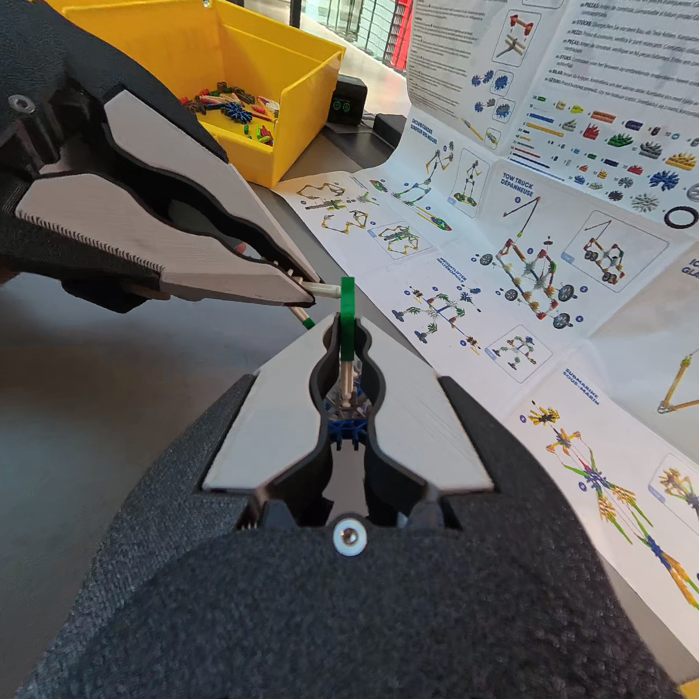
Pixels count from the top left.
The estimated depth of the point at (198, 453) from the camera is seventy-one millimetres.
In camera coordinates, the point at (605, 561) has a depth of one hundred ninety-nine millimetres.
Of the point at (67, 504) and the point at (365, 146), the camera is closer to the point at (67, 504).
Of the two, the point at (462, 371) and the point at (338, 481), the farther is the point at (462, 371).
